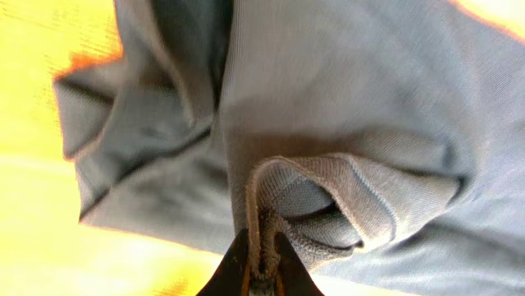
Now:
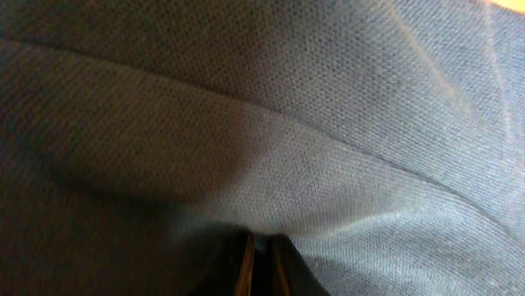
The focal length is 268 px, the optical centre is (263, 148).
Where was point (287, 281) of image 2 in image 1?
on the gripper
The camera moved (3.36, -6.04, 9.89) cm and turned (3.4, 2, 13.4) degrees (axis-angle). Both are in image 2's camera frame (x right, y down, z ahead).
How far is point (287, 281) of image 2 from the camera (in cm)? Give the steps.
Same point in image 1: it moves with the camera, so can't triangulate
Estimated depth: about 6.0 cm
